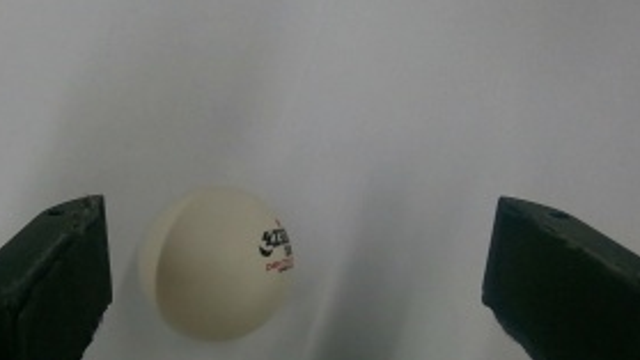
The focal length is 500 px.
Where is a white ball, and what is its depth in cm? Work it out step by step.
Location: (216, 251)
Opposite edges: (163, 317), (270, 209)
Span in pixels = √((270 − 163)² + (317 − 209)²) = 152 px
Physical span ≈ 3.8 cm
Depth = focal length × physical span ÷ span in pixels = 500 × 3.8 ÷ 152 = 12.5 cm
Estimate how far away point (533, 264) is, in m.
0.085
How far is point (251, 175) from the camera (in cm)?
16.3
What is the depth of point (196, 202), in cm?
12.2
